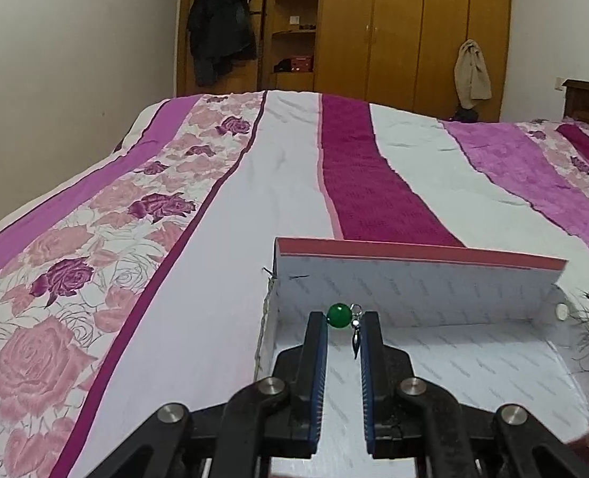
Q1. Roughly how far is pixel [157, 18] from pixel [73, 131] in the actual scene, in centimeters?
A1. approx 138.3 cm

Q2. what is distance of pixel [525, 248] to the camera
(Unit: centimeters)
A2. Maybe 40.5 cm.

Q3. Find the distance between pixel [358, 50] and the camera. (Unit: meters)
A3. Pixel [358, 50] sits about 2.137 m away.

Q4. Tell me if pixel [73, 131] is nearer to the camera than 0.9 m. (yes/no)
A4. no

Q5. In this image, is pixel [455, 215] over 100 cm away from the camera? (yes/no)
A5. no

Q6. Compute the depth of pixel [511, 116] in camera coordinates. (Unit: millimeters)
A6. I'd estimate 2043 mm.

